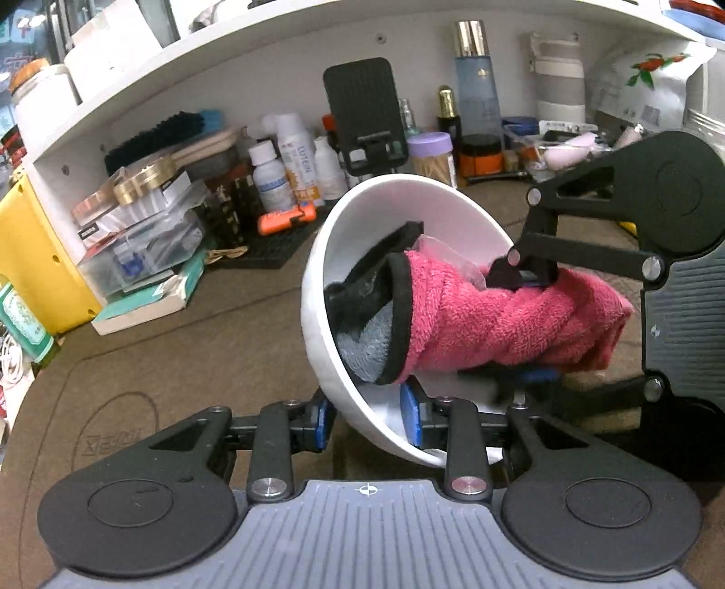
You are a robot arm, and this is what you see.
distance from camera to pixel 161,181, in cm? 28.8 centimeters or so.
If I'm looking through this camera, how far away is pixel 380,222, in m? 0.145 meters or so.
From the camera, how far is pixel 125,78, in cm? The depth is 19.4 centimeters.
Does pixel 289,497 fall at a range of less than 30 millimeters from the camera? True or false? false
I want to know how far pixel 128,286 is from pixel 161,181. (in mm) Around 127 millimeters.
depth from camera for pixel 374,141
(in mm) It's 310 millimeters away.
